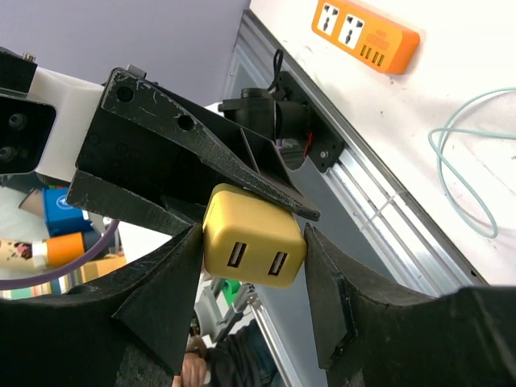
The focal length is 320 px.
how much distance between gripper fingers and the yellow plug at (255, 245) 2.6 cm from the fingertips.
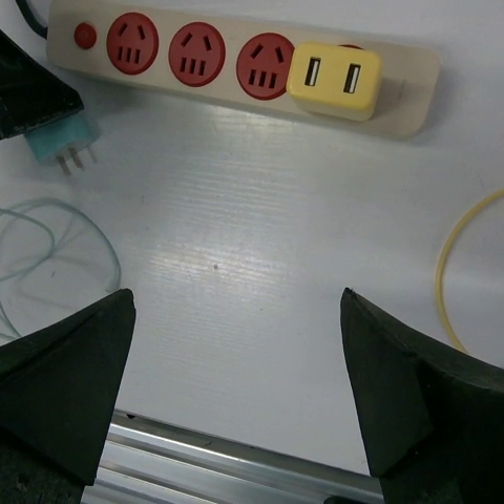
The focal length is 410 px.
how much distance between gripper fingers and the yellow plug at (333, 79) 10.9 cm from the fingertips.
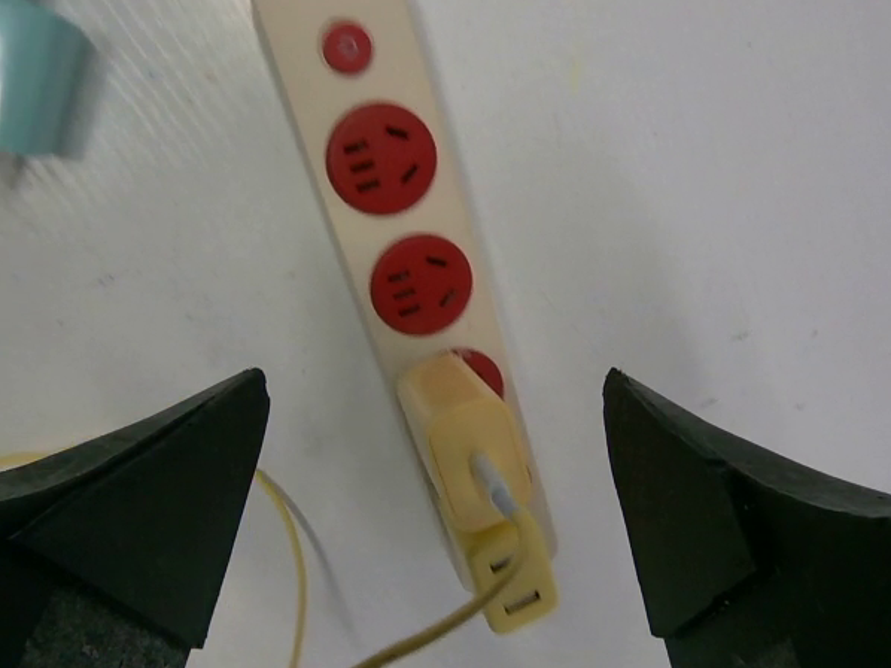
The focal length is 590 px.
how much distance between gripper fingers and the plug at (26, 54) 14.7 cm from the fingertips.
